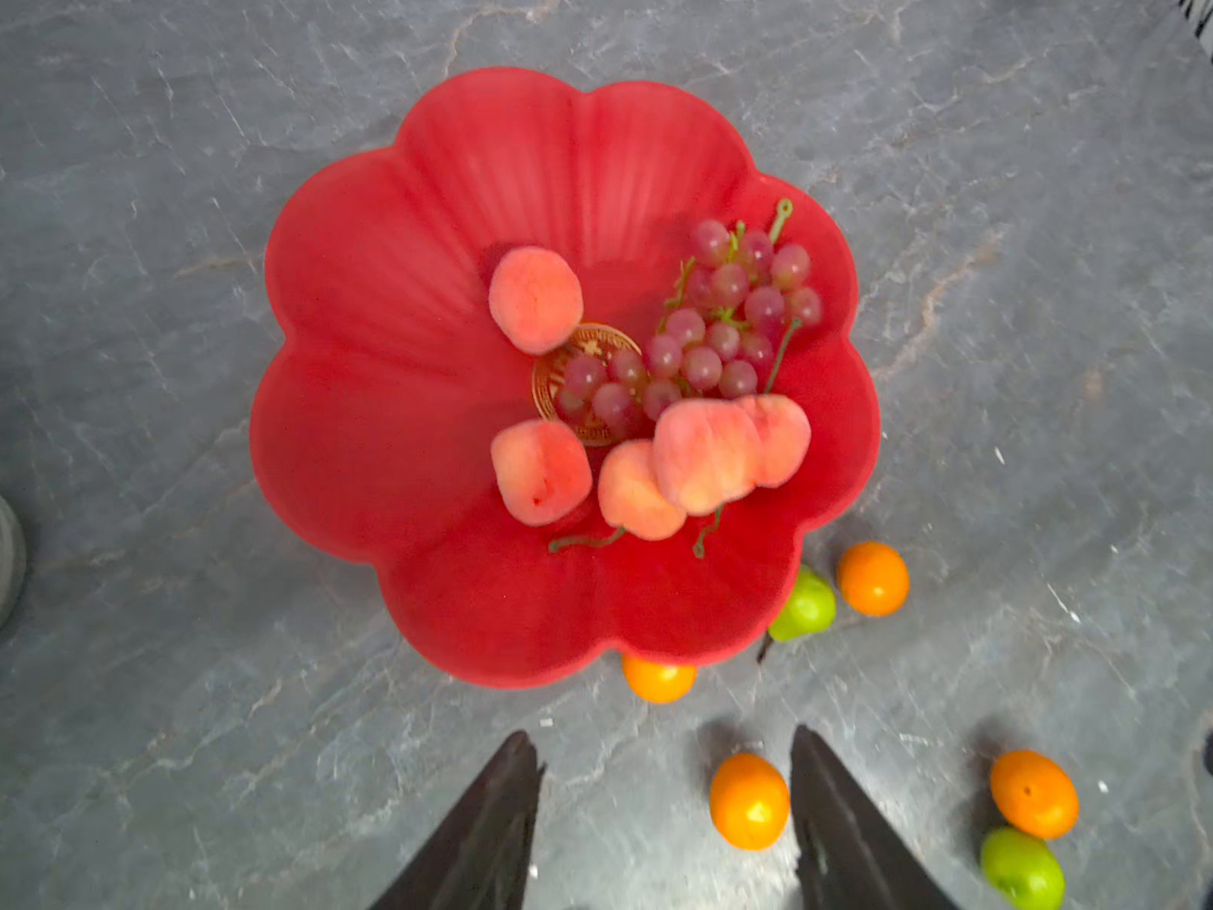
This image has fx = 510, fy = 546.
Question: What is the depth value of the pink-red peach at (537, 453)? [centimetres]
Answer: 20.8 cm.

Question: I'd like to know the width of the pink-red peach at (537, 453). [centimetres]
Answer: 3.8 cm.

